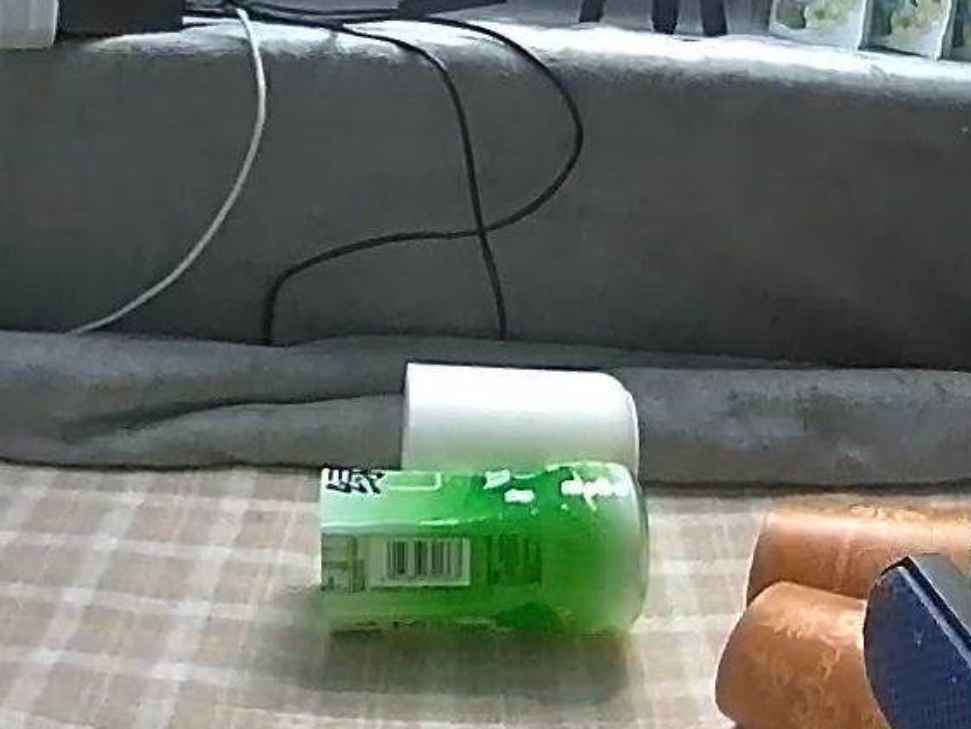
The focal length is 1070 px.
**can you tell me if the green bottle is down or up from the white cylinder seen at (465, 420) in the picture?
(1) down
(2) up**
(1) down

**In the robot's view, is the green bottle narrower than 2cm?
(1) No
(2) Yes**
(1) No

